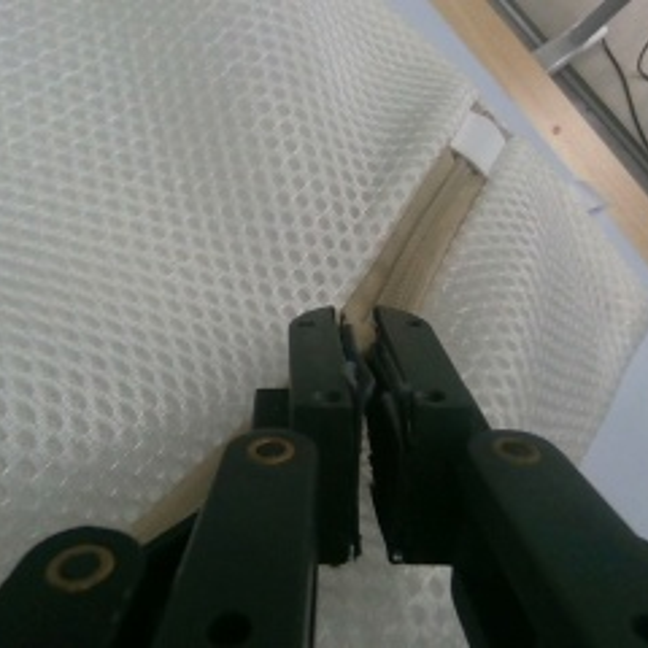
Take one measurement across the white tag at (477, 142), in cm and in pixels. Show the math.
Physical size ≈ 1.3 cm
Edges: (457, 132), (500, 153)
Apparent size = √((500 − 457)² + (153 − 132)²) = 48 px
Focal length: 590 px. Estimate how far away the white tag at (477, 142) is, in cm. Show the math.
Depth = focal length × physical size / apparent size = 590 × 1.3 / 48 = 16.0 cm
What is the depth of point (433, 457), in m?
0.074
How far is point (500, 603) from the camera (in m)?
0.061
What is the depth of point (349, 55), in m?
0.149
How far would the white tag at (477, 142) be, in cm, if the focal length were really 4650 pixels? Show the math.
Depth = focal length × physical size / apparent size = 4650 × 1.3 / 48 = 125.9 cm
